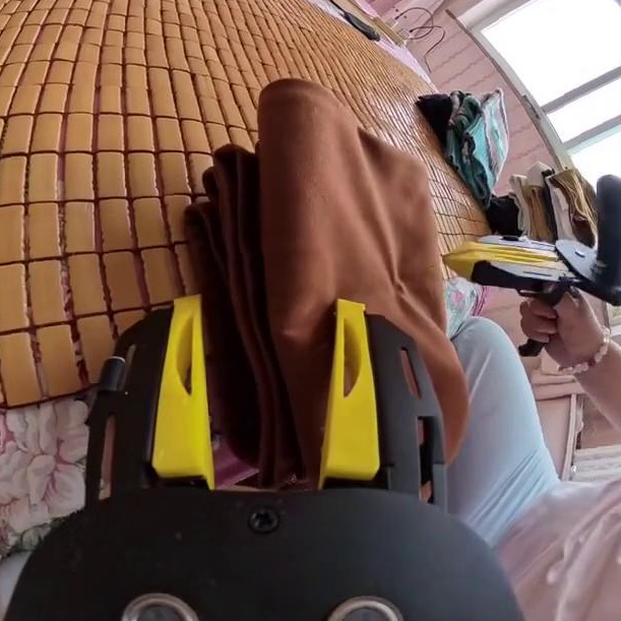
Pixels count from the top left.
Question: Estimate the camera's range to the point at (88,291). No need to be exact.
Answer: About 147 millimeters.

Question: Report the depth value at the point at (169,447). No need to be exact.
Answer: About 62 millimeters.

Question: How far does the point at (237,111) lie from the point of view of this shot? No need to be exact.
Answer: About 262 millimeters.

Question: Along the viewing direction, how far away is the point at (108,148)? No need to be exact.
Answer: About 164 millimeters.

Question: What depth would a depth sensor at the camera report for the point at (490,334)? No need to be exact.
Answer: About 486 millimeters.

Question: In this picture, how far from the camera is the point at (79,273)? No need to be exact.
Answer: About 144 millimeters.

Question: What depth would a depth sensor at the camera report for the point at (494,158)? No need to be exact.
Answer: About 745 millimeters.

